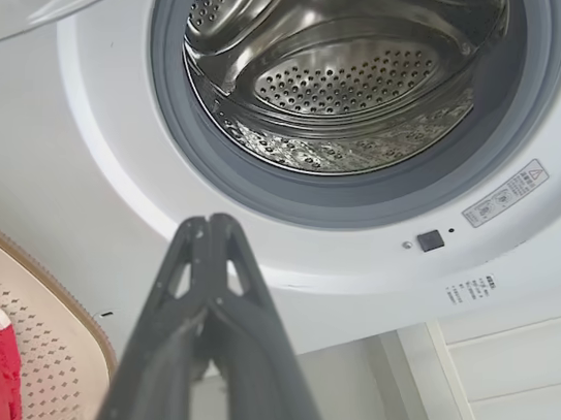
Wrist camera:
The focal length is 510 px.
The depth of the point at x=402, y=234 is 55.1cm.
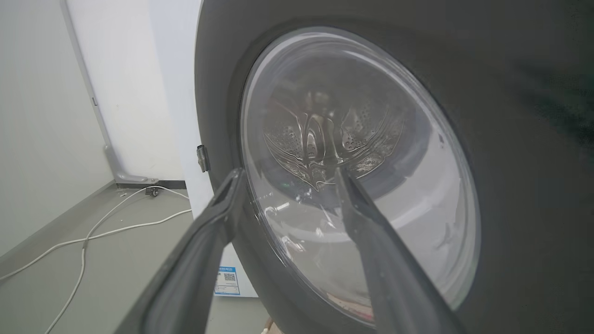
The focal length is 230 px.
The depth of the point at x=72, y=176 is 93.5cm.
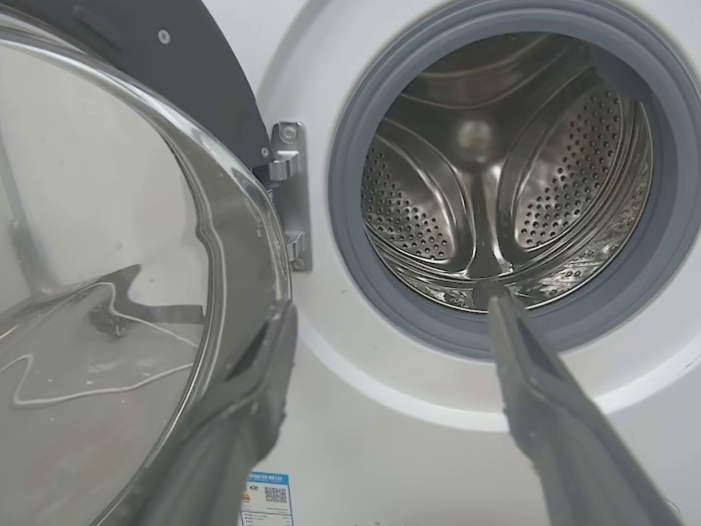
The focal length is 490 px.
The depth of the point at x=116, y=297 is 28.9cm.
